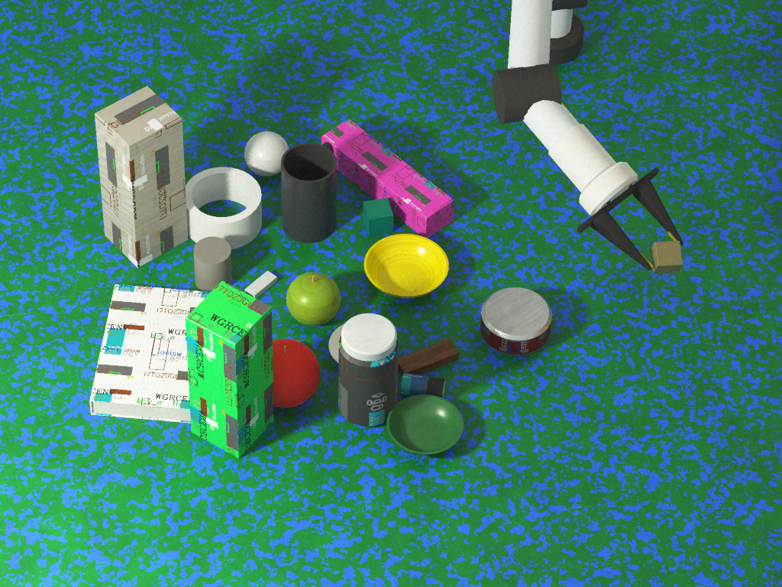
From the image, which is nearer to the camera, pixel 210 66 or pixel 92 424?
pixel 92 424

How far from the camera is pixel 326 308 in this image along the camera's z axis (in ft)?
10.35

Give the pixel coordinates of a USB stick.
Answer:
(261, 284)

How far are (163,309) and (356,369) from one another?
29.0 cm

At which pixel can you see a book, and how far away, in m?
(145, 355), 3.120 m

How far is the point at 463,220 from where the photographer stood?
130.44 inches

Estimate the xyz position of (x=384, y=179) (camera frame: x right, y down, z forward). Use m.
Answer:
(-0.008, -0.141, 3.303)

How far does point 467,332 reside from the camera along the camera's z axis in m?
3.19

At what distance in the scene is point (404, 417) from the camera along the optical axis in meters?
3.09

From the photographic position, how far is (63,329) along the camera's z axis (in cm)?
317.8

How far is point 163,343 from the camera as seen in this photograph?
313.3cm

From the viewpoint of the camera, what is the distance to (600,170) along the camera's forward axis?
3112 mm

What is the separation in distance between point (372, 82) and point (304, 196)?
31.3cm

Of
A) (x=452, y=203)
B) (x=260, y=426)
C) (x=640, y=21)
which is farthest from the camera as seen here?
(x=640, y=21)

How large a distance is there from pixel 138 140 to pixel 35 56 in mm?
456

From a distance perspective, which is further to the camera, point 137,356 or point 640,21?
point 640,21

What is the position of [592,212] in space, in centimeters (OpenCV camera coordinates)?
(23.7, -9.5, 312.1)

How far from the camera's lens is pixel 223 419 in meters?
3.02

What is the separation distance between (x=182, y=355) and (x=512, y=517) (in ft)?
1.44
